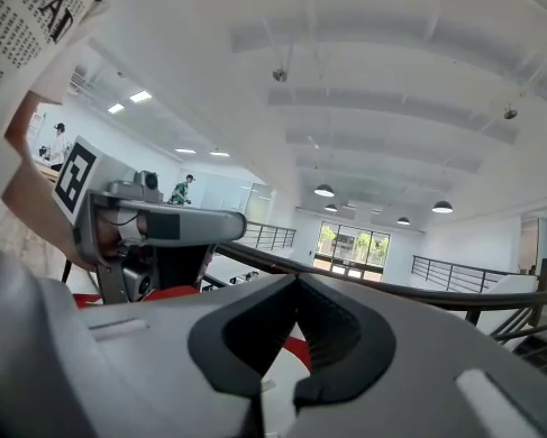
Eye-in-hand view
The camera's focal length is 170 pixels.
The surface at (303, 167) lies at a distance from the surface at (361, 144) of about 2.4 meters.
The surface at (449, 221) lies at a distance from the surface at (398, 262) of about 2.9 meters.
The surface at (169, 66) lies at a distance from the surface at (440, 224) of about 8.2 meters.
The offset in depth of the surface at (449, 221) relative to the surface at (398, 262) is -2.2 meters.
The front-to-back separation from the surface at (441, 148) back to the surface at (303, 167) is 3.3 meters.
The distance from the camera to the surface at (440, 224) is 4.4 meters.
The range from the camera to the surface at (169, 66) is 1.4 meters.
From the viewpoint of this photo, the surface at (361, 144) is 3.7 meters away.
